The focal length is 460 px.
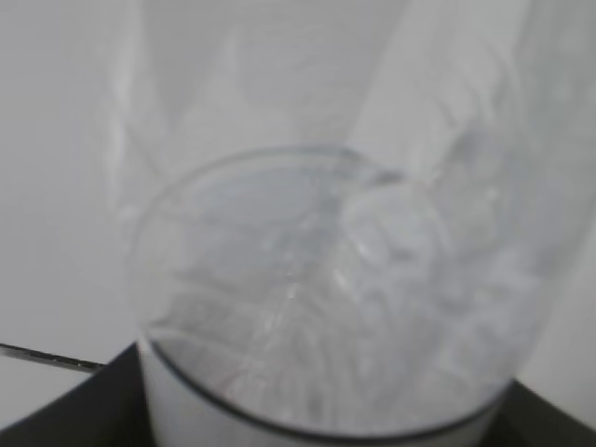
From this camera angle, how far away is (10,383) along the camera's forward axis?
268mm

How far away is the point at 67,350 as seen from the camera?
27.3 cm

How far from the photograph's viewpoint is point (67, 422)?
0.07 m

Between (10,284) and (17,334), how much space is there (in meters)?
0.03

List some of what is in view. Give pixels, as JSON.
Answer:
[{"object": "blurred bottle", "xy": [327, 278]}]

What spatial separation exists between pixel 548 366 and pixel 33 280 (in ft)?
0.96

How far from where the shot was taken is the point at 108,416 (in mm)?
71

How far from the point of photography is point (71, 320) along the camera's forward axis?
27.4cm

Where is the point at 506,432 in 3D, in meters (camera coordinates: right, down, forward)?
(0.031, 0.033, 0.069)

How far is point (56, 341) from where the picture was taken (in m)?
0.27

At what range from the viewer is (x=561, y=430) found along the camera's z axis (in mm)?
70

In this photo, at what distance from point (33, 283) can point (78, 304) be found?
2.9 centimetres

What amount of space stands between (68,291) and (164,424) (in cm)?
23.3

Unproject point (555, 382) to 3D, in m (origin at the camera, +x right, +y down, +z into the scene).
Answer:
(0.129, 0.087, 0.231)

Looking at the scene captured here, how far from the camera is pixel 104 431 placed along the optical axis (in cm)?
6.7
